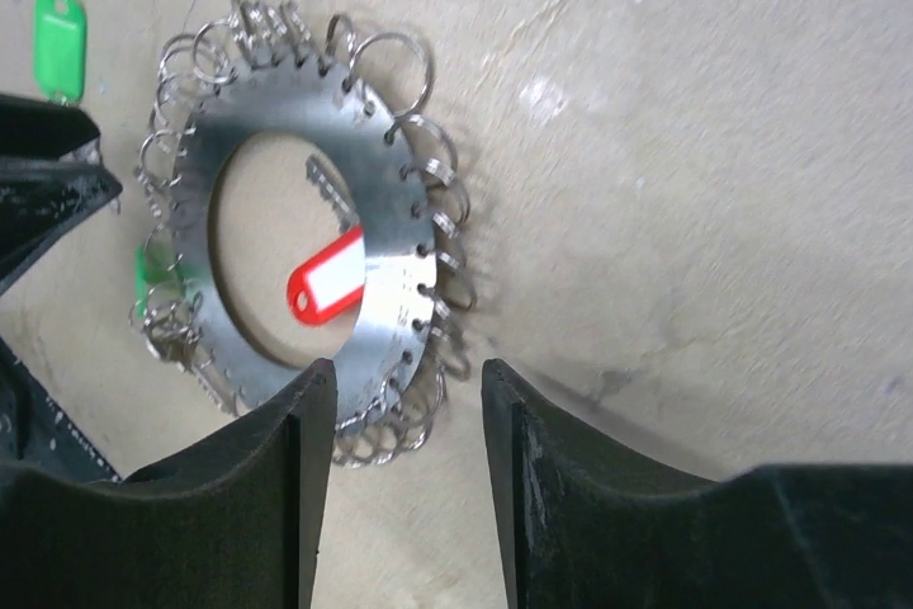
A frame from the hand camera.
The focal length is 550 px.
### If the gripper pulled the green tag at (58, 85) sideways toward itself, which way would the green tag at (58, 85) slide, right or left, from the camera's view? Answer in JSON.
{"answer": "right"}

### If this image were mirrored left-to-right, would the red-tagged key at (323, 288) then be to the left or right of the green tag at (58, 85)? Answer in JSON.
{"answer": "left"}

